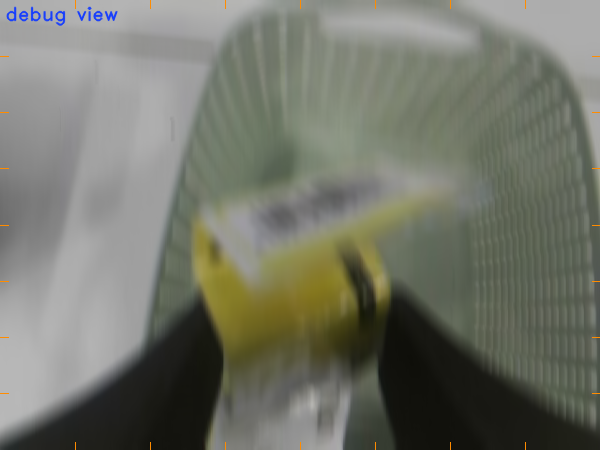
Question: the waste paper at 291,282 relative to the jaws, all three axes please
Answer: 0.1 centimeters left / 2.1 centimeters up / 2.0 centimeters back

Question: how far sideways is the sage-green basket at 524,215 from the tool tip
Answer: 10.3 centimeters right

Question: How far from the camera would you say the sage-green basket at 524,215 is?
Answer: 20.6 centimeters

